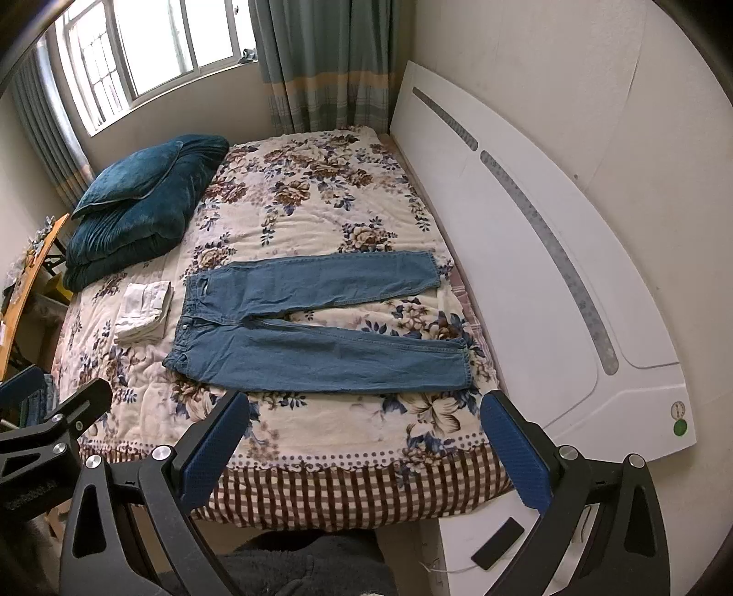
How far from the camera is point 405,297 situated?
80.4 centimetres

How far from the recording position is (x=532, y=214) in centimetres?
56.4

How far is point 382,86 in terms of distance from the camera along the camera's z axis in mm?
1202

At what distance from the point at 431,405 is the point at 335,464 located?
0.273m

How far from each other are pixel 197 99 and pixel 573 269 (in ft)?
6.600

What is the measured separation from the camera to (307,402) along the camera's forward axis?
2.146ft

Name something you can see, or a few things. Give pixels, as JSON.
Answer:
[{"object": "black phone", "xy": [496, 543]}]

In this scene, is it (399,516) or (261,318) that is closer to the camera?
(399,516)

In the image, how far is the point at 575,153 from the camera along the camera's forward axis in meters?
0.416

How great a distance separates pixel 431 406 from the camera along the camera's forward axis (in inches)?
25.59

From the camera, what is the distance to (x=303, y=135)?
1.285m

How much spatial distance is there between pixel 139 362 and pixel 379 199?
1.028 m

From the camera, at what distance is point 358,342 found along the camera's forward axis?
2.379 feet

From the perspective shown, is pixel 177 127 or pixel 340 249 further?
pixel 177 127

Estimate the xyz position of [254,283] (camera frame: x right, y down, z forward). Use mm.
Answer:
(-344, -84, 834)

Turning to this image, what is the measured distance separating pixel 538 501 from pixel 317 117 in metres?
1.804

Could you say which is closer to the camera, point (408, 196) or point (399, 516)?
point (399, 516)

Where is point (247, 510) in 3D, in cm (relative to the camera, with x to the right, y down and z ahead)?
(-26.9, 46.4, 49.0)
